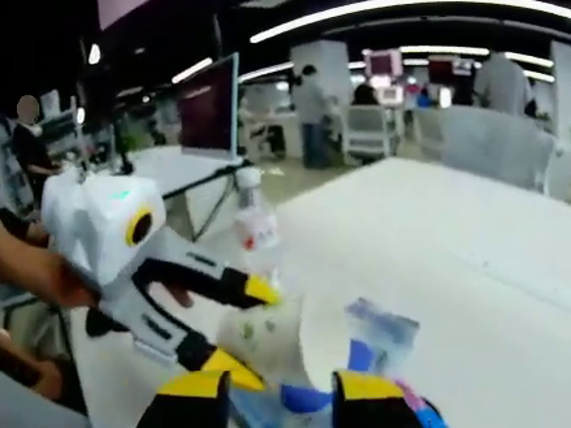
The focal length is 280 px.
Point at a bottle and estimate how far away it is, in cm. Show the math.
Location: (255, 225)
Edges: (237, 232), (276, 225)
Apparent span = √((276 - 237)² + (232 - 225)²) = 40 px
True span ≈ 5.6 cm
Depth = focal length × true span / apparent span = 280 × 5.6 / 40 = 39.2 cm
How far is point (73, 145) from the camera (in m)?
3.322
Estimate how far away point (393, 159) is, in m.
0.989
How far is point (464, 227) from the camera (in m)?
0.487
